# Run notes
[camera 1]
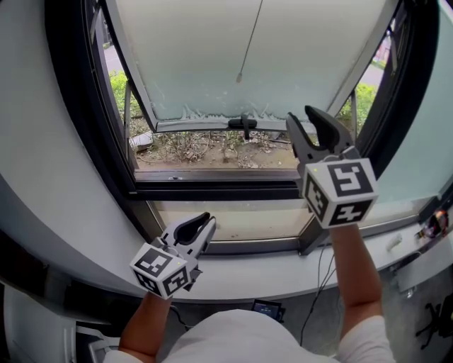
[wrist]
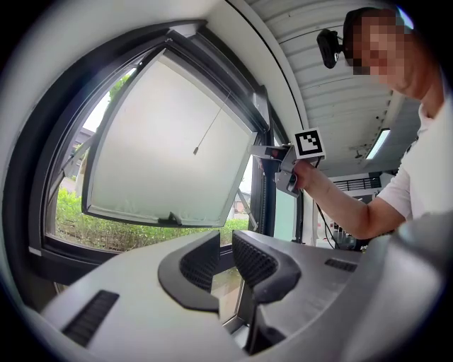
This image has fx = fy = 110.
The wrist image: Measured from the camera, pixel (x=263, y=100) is 89.5 centimetres away.
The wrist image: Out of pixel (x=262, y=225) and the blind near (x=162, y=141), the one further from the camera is pixel (x=262, y=225).
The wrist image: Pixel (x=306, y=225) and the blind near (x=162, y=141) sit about 324.7 centimetres from each other.
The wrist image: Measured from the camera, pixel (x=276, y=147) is 24.4 centimetres away.
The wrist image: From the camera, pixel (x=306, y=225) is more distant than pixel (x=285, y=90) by 126.6 centimetres.
